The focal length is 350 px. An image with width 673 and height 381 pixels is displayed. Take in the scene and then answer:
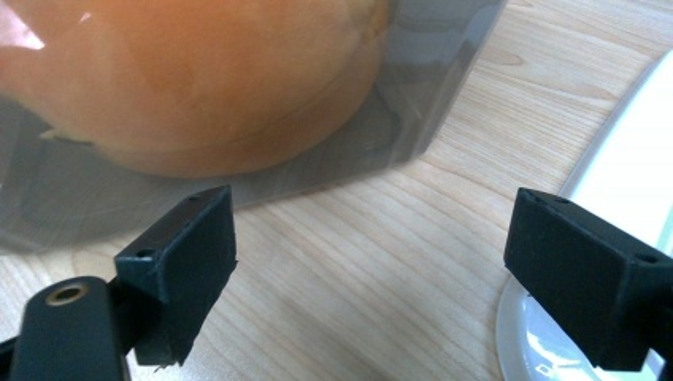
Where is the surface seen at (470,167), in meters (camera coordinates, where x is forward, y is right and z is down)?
(0.158, 0.062, -0.010)

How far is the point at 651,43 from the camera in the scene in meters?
0.209

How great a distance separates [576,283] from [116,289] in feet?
0.290

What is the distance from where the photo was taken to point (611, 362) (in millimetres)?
63

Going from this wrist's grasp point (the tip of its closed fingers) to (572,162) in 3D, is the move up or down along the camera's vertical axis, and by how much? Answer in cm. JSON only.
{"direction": "up", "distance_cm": 1.9}

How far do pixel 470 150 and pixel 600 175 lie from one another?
57 mm

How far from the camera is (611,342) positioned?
2.43 inches

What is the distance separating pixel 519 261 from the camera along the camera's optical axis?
0.284 ft

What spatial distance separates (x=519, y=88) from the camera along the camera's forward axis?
7.38 inches

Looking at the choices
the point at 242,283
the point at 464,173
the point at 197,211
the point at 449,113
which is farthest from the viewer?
the point at 449,113

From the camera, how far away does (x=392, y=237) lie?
13.9 centimetres

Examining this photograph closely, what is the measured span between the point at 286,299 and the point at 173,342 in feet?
0.207

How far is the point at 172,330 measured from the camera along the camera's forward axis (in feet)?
0.211

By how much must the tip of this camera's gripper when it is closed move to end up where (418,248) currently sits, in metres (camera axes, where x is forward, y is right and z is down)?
(0.024, 0.024, 0.016)

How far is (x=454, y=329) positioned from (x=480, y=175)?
0.229 ft

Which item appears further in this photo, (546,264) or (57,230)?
(57,230)

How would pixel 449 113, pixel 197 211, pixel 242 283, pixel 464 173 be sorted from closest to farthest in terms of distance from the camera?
pixel 197 211 < pixel 242 283 < pixel 464 173 < pixel 449 113

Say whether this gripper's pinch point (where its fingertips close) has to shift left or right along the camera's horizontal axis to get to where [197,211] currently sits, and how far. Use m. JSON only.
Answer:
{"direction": "left", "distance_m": 0.039}

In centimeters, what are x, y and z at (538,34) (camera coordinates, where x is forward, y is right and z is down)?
(21.5, 12.7, -9.8)

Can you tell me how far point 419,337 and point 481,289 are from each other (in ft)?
0.099

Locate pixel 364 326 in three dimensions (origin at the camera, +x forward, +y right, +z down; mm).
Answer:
(121, 10, 48)

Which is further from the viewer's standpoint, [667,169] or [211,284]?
[667,169]

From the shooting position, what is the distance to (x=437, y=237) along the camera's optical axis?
0.455 ft

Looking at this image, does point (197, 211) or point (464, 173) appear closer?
point (197, 211)

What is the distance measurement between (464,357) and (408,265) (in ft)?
0.117

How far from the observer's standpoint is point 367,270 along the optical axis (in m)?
0.131

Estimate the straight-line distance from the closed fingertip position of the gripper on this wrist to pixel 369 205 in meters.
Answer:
0.035
